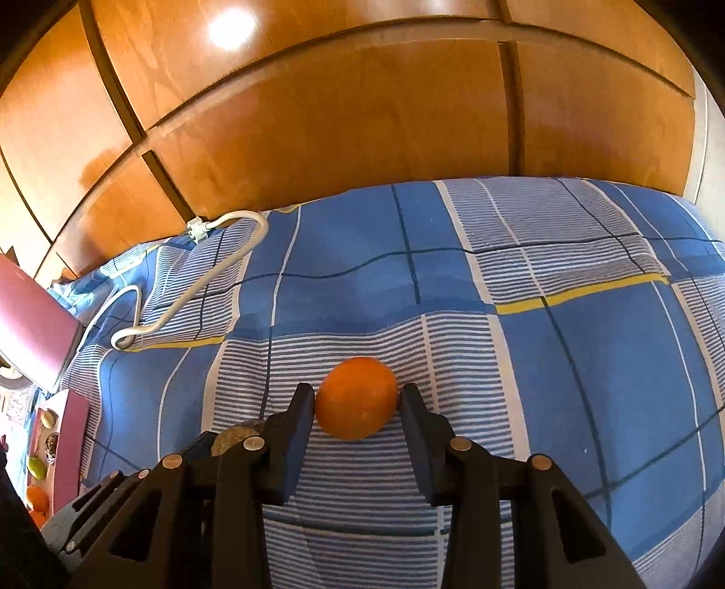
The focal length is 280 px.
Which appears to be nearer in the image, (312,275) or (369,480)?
(369,480)

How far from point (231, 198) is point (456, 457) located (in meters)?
0.318

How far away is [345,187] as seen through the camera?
268 mm

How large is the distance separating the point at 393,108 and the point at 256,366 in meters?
0.243

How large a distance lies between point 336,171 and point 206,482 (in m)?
0.274

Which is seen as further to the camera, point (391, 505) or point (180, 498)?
point (391, 505)

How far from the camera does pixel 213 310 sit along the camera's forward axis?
0.651 ft

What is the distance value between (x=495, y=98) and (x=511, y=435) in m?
0.275

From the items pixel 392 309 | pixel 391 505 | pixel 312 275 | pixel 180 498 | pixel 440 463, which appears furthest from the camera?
pixel 312 275

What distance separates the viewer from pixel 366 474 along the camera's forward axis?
11.0 cm

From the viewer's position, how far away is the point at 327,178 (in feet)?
0.855

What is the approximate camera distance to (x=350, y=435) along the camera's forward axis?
0.112m

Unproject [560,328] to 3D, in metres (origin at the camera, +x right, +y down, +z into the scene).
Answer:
(0.112, 0.007, 0.123)

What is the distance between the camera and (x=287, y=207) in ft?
0.865

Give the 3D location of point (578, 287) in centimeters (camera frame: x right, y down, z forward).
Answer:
(13.7, -1.8, 13.2)

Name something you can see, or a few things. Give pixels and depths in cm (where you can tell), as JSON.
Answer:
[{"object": "pink tray", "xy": [68, 448]}, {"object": "orange", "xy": [356, 398], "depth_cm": 10.8}]

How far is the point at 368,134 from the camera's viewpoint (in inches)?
8.75

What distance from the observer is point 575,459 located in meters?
0.083
